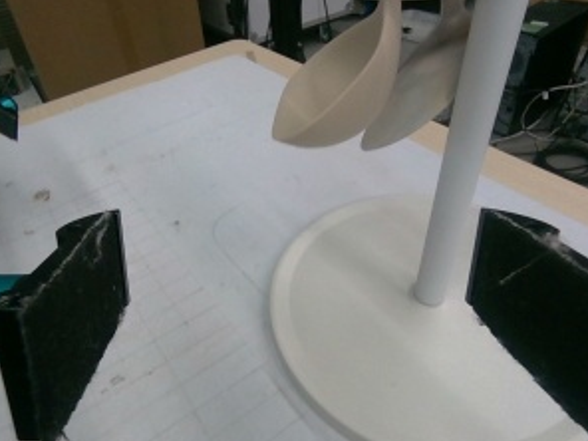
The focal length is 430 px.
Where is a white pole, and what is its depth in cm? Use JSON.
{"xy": [485, 46], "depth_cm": 17.6}
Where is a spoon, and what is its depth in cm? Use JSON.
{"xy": [430, 72], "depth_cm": 22.3}
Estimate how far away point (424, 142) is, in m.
0.433
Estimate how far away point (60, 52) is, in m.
1.722
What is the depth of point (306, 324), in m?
0.272
